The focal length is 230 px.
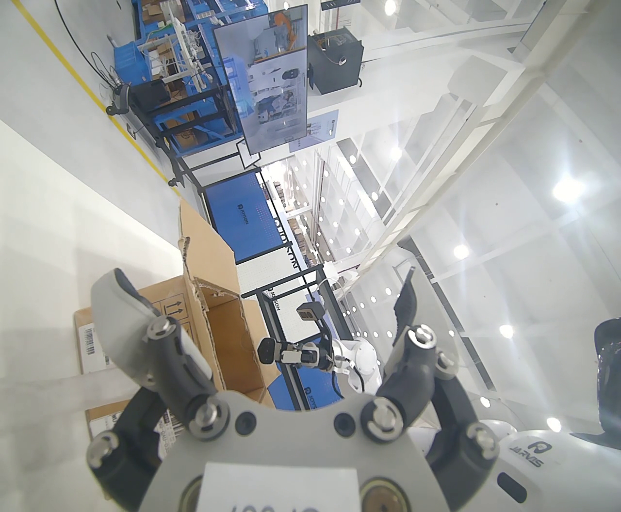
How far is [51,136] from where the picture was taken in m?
1.16

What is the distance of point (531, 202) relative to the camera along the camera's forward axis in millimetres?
3810

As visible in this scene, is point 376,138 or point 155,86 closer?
point 155,86

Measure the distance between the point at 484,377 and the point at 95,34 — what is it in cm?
807.0

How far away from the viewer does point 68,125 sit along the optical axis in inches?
51.70

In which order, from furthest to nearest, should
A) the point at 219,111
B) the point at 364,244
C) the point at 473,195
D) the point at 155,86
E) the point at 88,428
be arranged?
the point at 364,244, the point at 473,195, the point at 219,111, the point at 155,86, the point at 88,428

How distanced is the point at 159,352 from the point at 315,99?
3954mm

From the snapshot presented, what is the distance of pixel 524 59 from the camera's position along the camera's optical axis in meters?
2.96

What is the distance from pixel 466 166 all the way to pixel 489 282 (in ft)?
7.74

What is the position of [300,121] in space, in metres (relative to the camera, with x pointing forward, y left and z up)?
(3.007, -0.051, 1.824)

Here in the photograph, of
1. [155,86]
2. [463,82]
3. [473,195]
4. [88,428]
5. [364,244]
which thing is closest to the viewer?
[88,428]

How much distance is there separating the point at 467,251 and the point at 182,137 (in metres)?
5.60

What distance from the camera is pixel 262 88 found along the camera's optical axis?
96.80 inches

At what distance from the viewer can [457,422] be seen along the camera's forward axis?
0.07 metres

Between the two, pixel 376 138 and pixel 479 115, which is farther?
pixel 376 138

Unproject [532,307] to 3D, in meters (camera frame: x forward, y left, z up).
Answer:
(3.981, -4.317, -0.857)

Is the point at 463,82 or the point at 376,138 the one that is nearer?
the point at 463,82

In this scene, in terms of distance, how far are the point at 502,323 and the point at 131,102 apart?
6706mm

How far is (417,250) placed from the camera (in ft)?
19.36

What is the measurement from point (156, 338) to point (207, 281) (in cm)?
32.5

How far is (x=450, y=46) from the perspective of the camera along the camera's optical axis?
3.30m

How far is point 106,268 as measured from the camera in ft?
1.28

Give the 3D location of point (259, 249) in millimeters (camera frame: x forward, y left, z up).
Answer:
(3590, 576, 166)
